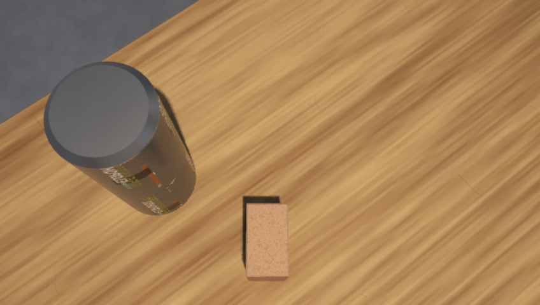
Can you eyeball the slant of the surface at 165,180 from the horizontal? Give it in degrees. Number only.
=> 90
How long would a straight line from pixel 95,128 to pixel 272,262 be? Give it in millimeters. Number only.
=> 118
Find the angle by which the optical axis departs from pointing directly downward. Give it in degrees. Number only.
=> 17
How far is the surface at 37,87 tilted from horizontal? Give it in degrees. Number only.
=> 0
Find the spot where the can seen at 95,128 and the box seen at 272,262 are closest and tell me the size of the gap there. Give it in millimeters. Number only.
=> 45
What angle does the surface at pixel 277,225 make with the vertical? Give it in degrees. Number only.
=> 90
